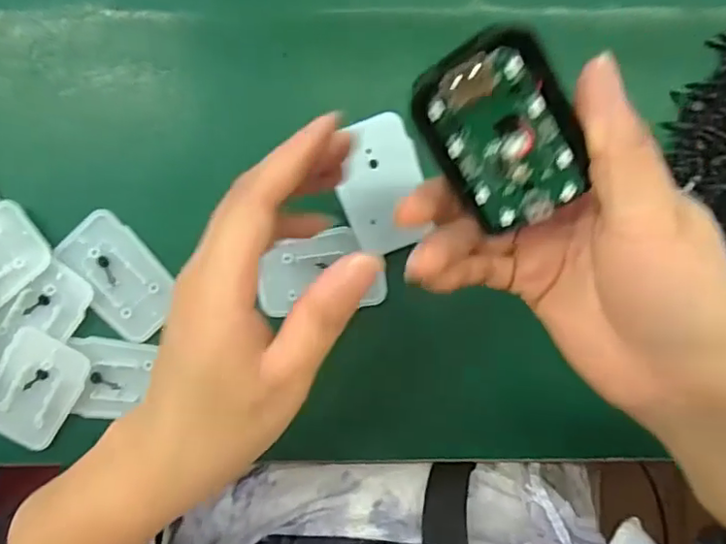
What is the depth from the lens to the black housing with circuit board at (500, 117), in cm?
18.6
